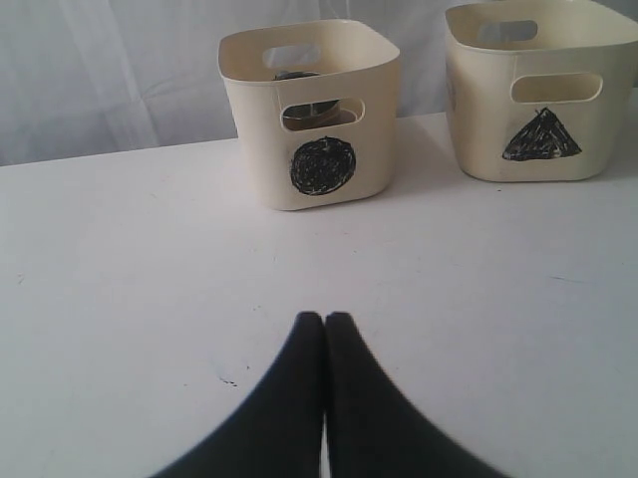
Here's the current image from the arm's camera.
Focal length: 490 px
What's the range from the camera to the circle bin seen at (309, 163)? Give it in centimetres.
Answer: approx. 48.6 centimeters
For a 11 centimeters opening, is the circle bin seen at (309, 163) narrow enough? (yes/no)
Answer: no
